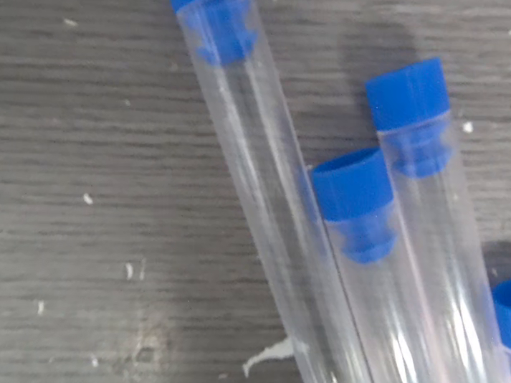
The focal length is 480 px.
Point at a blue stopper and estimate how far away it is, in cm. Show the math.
Location: (408, 94)
Opposite edges: (370, 107), (445, 83)
Span in the image = sqrt((445 - 370)^2 + (107 - 83)^2) = 79 px
Actual span: about 1.4 cm
Distance = focal length * actual span / span in the image = 480 * 1.4 / 79 = 8.5 cm
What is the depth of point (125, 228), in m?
0.105
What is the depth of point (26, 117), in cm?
9.9
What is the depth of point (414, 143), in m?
0.093
